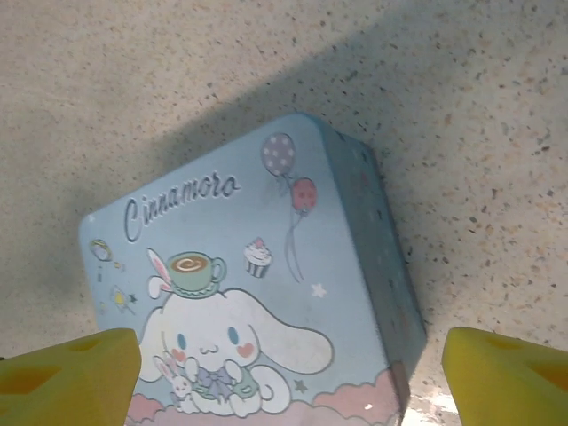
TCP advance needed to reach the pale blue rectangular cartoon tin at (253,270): 5 cm
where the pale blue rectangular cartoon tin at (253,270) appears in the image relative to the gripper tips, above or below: above
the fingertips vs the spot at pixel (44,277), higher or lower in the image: lower
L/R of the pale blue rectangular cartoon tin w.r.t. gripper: left
